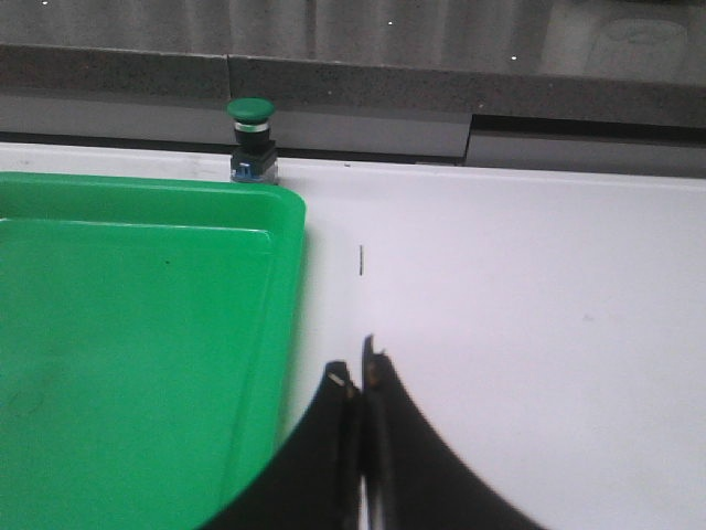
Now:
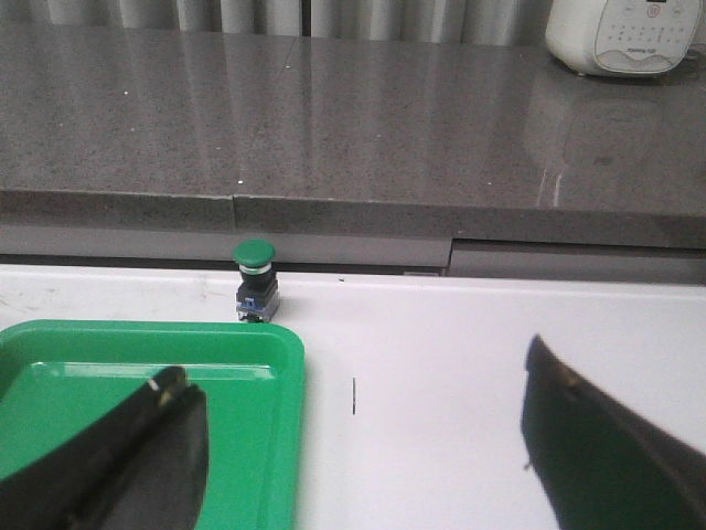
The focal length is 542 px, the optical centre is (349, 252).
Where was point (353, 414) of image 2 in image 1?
[360, 275]
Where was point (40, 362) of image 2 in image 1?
[8, 218]
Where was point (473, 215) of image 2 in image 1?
[496, 85]
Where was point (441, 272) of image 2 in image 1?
[458, 162]
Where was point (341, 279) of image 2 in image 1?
[347, 165]
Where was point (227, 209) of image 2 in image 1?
[222, 72]
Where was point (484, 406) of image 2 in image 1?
[508, 273]
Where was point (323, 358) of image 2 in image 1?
[326, 228]
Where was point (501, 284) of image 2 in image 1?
[523, 172]
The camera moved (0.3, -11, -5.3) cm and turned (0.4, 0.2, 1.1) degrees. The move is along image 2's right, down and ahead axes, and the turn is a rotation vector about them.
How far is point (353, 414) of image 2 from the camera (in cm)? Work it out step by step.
In image 1: (360, 275)
Lens distortion: small
Without the rotation = (360, 275) rotated by (-0.4, -0.2, -1.1) degrees = (359, 279)
Parallax in y = 279 − 414 = -135 px
Pixels from centre = 279 − 252 = 27 px
Depth = (focal length × move down − pixels from centre × move ahead) ÷ parallax = (542 × (-11) − 27 × (-5.3)) ÷ (-135) = (-5962 − (-143.1)) ÷ (-135) = -5818.9 ÷ (-135) = 43.1 cm
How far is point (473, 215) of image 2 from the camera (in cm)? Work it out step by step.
In image 1: (496, 85)
Lens distortion: small
Without the rotation = (496, 85) rotated by (-0.4, -0.2, -1.1) degrees = (490, 87)
Parallax in y = 87 − 215 = -128 px
Pixels from centre = 87 − 252 = -165 px
Depth = (focal length × move down − pixels from centre × move ahead) ÷ parallax = (542 × (-11) − (-165) × (-5.3)) ÷ (-128) = (-5962 − 874.5) ÷ (-128) = -6836.5 ÷ (-128) = 53.4 cm
